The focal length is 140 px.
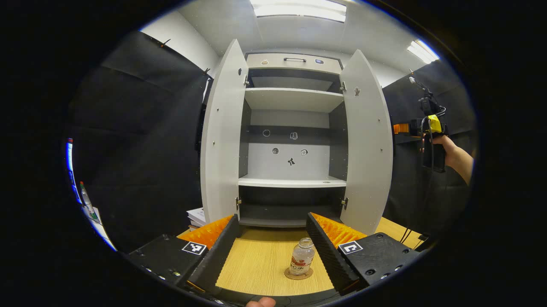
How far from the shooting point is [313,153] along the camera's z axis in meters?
0.766

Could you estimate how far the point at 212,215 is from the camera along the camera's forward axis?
0.927 feet

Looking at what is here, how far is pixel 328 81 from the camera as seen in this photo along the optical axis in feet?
1.928

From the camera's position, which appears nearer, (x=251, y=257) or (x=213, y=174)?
(x=213, y=174)

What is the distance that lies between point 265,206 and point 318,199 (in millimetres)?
321

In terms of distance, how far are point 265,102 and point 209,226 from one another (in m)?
0.680

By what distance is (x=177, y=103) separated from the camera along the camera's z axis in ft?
2.372

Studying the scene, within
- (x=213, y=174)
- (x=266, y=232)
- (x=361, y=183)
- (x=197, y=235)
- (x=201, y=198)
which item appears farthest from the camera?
(x=201, y=198)

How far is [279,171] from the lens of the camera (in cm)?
77.2

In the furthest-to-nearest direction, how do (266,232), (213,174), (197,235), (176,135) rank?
1. (176,135)
2. (266,232)
3. (213,174)
4. (197,235)

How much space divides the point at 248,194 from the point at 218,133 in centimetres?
53.5

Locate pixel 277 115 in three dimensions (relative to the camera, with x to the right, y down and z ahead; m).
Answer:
(0.032, -0.269, 0.766)

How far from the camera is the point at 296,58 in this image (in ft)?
1.649

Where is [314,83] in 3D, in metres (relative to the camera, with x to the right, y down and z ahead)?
(0.232, -0.457, 0.635)

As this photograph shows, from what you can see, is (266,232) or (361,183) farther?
(266,232)

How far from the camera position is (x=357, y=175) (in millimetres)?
422

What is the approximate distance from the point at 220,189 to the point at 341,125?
60.2 cm

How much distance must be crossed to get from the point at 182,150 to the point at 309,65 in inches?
39.44

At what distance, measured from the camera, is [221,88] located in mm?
299

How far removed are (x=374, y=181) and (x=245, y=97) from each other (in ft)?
2.161

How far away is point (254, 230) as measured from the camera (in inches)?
26.17

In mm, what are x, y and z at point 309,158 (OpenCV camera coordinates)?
(214, 18, 767)

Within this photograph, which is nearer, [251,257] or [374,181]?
[374,181]
